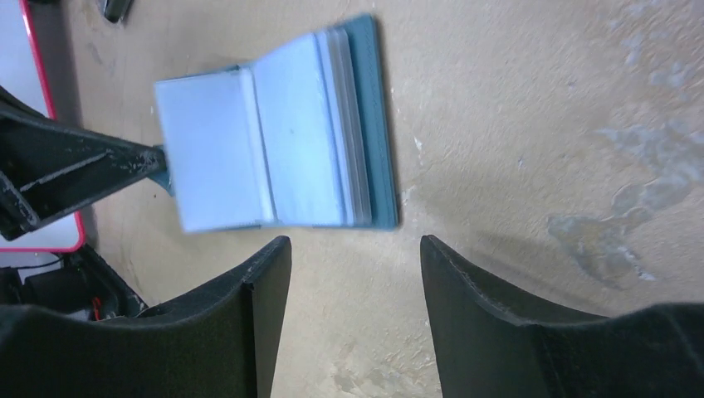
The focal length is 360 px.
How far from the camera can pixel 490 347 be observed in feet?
0.23

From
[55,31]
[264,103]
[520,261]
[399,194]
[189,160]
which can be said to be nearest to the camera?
[520,261]

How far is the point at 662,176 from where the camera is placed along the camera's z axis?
0.12 m

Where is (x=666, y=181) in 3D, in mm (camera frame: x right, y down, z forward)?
(100, -8, 116)

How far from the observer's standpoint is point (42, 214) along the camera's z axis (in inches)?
8.33

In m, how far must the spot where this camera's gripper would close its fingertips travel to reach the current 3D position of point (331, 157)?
0.05

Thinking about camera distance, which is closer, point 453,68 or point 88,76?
point 453,68

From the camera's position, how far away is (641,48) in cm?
11.3

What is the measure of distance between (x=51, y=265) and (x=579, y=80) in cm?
61.0

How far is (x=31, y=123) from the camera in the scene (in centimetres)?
20.6

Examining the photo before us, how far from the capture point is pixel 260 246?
255 millimetres

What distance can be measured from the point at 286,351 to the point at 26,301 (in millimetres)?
378

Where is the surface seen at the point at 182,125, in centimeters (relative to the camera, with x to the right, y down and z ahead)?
(-10.8, -4.9, 21.9)

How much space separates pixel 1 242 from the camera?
0.42m

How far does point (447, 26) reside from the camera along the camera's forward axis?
14.8cm

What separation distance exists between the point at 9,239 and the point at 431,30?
0.25m

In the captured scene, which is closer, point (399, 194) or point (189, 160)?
point (399, 194)

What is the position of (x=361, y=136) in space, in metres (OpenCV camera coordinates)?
(0.001, -0.034, 0.178)

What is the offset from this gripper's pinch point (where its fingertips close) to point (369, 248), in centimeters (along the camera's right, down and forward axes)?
(0.8, 0.8, 4.5)

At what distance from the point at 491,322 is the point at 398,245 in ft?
0.37

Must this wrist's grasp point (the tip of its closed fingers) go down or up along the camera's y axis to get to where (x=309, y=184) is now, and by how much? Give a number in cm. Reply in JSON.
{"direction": "up", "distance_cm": 2.6}

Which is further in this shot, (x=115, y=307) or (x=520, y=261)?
(x=115, y=307)

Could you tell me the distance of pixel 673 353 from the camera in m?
0.03

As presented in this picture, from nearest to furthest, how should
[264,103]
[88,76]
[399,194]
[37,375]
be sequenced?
[37,375]
[399,194]
[264,103]
[88,76]

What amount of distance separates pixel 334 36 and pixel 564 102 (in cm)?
10.2

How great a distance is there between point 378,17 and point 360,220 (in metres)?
0.10

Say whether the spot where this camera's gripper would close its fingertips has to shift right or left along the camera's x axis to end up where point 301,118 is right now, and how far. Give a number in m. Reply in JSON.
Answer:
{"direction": "left", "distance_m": 0.027}
